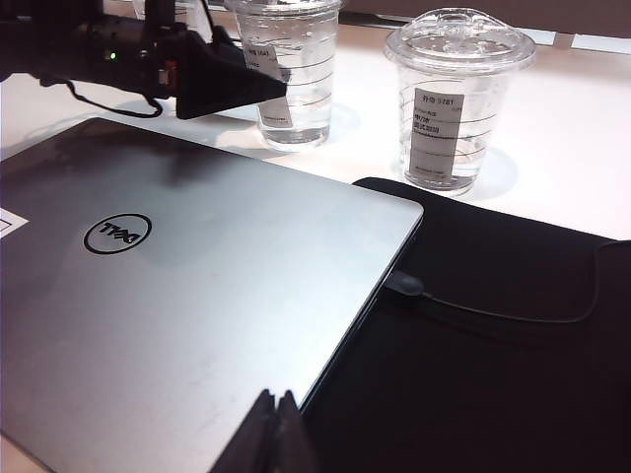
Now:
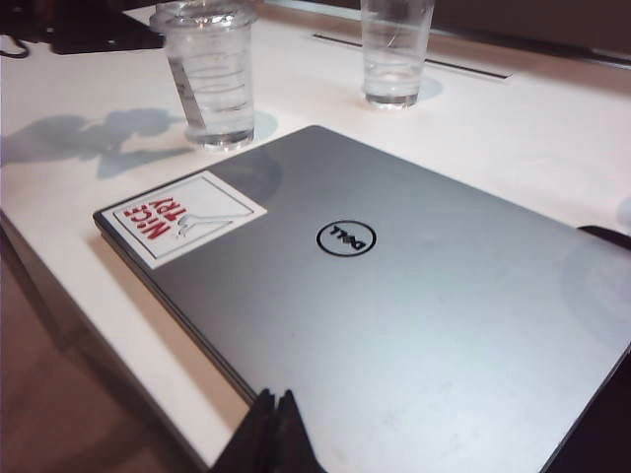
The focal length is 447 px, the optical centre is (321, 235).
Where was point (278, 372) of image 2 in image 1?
[26, 394]
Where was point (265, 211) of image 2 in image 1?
[26, 221]
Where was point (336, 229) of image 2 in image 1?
[108, 225]
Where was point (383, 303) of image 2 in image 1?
[152, 292]
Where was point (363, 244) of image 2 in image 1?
[136, 236]
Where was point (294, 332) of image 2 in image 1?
[48, 346]
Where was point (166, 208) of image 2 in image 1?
out of view
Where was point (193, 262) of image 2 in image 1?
out of view
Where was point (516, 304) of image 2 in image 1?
[284, 263]
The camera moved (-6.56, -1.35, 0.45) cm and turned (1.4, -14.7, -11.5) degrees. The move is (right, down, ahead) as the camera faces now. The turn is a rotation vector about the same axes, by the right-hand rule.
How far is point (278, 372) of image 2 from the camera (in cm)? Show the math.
Same point in image 1: (26, 394)
Lens distortion: small
Corrected for the turn = (26, 394) rotated by (-1.4, 14.7, 11.5) degrees = (145, 341)
Shift in x = 145 - 278 = -133 px
Pixels from centre = 145 - 321 = -176 px
Depth = (focal length · move right - pixels from centre · move ahead) / shift = (447 · (-6.56) - (-176) · 0.45) / (-133) = (-2932.32 - (-79.2)) / (-133) = -2853.12 / (-133) = 21.5 cm
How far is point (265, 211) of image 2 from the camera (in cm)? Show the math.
Same point in image 1: (26, 221)
Lens distortion: small
Corrected for the turn = (26, 221) rotated by (-1.4, 14.7, 11.5) degrees = (176, 192)
Shift in x = 176 - 265 = -89 px
Pixels from centre = 176 - 321 = -145 px
Depth = (focal length · move right - pixels from centre · move ahead) / shift = (447 · (-6.56) - (-145) · 0.45) / (-89) = (-2932.32 - (-65.25)) / (-89) = -2867.07 / (-89) = 32.2 cm
